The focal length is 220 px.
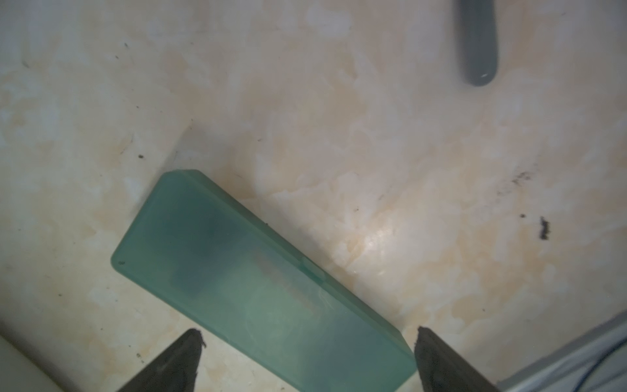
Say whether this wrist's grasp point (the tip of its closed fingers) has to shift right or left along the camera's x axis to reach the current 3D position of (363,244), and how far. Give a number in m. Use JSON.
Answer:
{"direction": "right", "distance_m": 0.036}

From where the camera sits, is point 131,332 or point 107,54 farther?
point 131,332

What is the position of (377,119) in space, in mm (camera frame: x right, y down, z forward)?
(41, -48, 130)

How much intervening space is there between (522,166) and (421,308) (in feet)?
0.362

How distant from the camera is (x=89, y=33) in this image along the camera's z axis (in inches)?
4.73

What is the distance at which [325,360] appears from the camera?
0.143 meters

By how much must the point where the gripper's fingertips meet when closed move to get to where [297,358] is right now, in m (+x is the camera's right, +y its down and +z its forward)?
(-0.008, 0.041, 0.046)

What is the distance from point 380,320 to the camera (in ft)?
0.504

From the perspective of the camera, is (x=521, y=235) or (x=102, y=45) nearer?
(x=102, y=45)

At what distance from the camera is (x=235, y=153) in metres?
0.135

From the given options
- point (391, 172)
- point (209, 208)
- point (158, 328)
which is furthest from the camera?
point (158, 328)

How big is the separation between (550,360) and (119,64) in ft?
1.179

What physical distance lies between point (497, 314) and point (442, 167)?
0.117 m

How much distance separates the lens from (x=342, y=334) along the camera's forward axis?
138 mm

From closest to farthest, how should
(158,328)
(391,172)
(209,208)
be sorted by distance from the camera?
1. (209,208)
2. (391,172)
3. (158,328)

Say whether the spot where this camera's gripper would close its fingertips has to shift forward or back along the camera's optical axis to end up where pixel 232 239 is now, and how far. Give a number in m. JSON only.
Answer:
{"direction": "forward", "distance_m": 0.027}

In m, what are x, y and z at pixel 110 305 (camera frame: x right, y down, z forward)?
(-0.143, 0.066, 0.157)

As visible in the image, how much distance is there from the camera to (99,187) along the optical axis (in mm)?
139

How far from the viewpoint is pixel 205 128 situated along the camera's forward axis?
0.131 m

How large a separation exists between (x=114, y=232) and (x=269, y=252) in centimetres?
11.0

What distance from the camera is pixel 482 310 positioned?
16.3cm

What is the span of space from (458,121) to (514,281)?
0.117 m

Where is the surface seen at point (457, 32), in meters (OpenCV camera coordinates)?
(0.081, -0.089, 0.120)

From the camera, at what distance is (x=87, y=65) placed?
12.4cm

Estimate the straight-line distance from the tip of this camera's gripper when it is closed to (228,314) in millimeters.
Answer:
62

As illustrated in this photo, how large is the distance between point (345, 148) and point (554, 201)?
14.1 centimetres
